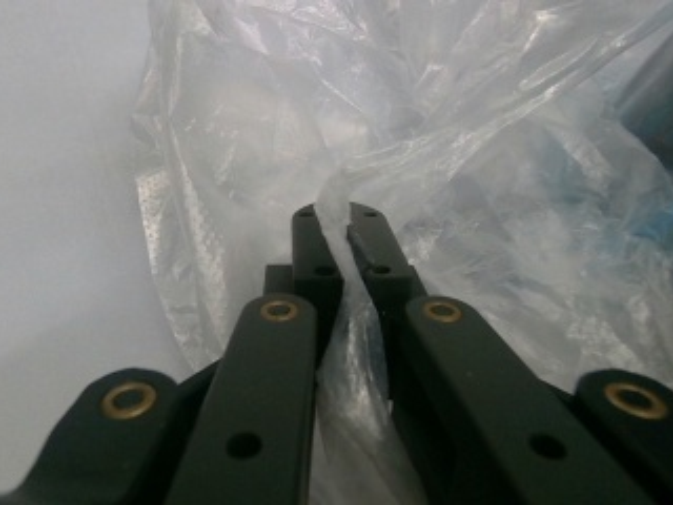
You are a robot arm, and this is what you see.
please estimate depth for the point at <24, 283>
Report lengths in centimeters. 9.9 cm
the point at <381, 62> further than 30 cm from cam no
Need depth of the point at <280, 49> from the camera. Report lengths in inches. 5.6 in
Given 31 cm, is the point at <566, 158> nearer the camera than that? yes
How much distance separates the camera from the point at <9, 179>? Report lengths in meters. 0.108 m
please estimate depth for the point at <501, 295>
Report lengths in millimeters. 119 mm
